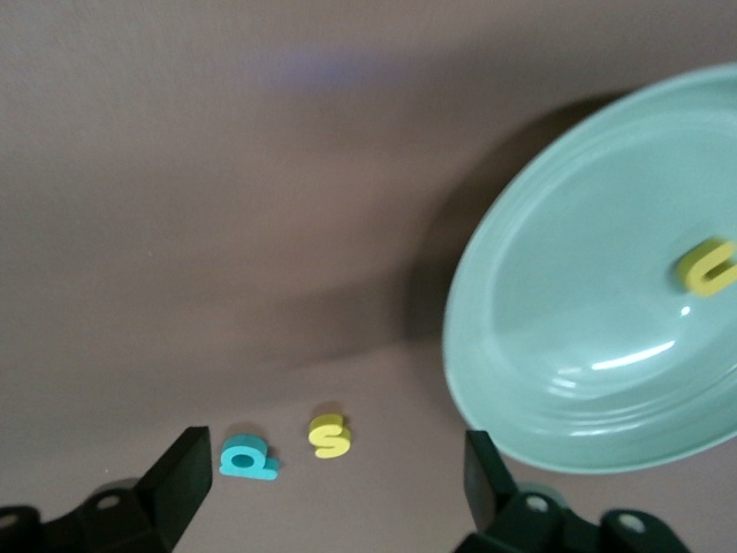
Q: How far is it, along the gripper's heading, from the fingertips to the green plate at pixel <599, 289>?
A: 50 mm
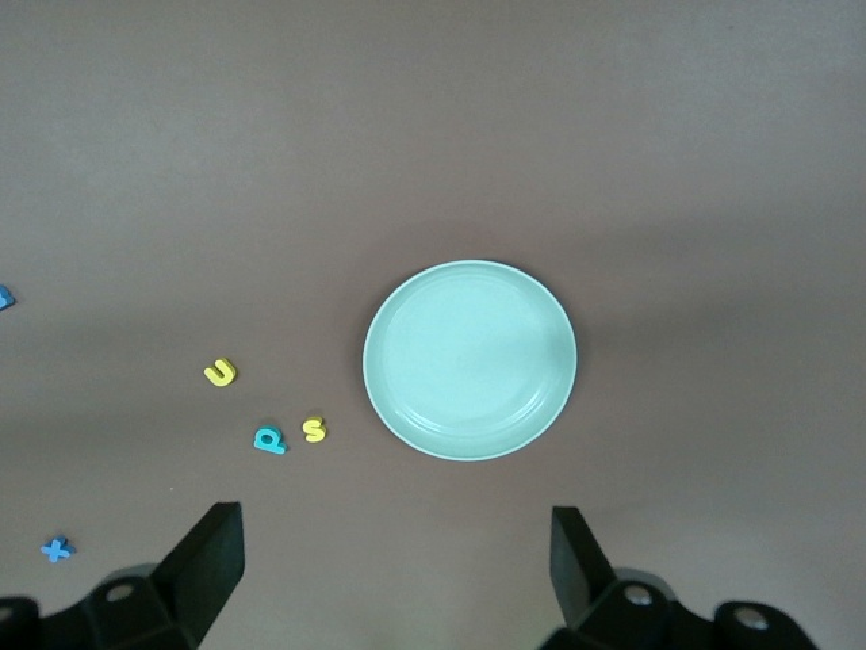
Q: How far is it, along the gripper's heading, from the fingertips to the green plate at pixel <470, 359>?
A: 342 mm
